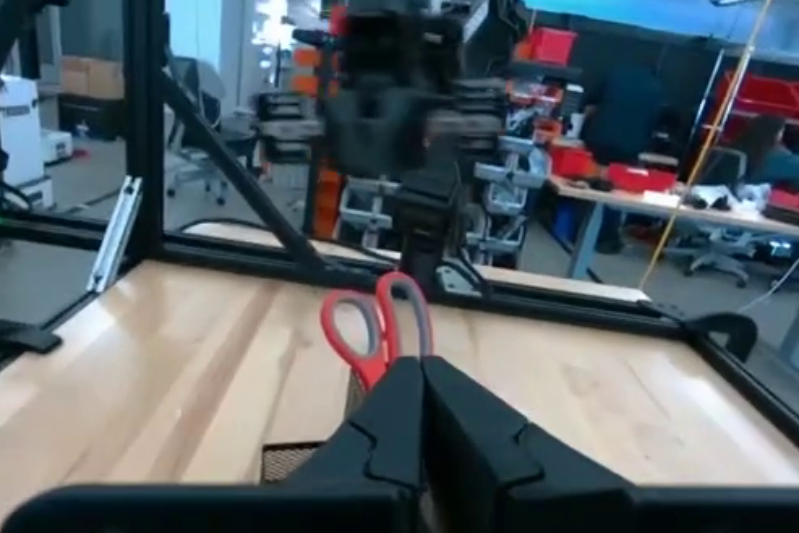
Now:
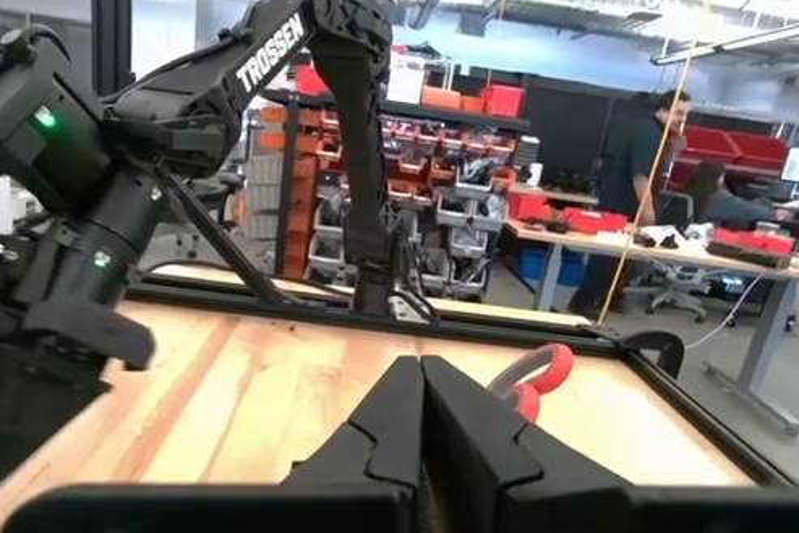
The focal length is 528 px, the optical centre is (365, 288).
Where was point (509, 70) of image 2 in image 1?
[556, 11]
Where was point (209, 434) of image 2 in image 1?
[254, 421]
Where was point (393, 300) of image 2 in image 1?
[441, 270]
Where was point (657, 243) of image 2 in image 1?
[708, 205]
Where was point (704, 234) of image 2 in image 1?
[759, 195]
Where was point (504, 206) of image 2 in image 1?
[547, 161]
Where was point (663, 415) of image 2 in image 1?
[738, 409]
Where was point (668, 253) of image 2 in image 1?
[720, 216]
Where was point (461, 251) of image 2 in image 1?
[498, 208]
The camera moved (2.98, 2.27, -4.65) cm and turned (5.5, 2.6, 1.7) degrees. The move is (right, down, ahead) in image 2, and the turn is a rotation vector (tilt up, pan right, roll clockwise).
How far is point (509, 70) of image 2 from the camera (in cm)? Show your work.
Same point in image 1: (556, 11)
Lens distortion: small
With the camera's turn undone = (556, 11) rotated by (-5.5, -2.6, -1.7) degrees = (515, 71)
Parallax in x = 515 − 509 = 6 px, too small to triangulate
Estimated depth ≈ 448.4 cm
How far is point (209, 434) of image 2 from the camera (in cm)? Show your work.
Same point in image 1: (254, 421)
Lens distortion: small
With the camera's turn undone = (254, 421) rotated by (-5.5, -2.6, -1.7) degrees = (230, 482)
Parallax in y = 482 − 434 = 48 px
Pixels from centre = 482 − 288 = 194 px
Depth = (focal length × move down − pixels from centre × move ahead) ÷ parallax = (528 × 2.27 − 194 × (-4.65)) ÷ 48 = (1198.56 − (-902.1)) ÷ 48 = 2100.66 ÷ 48 = 43.8 cm
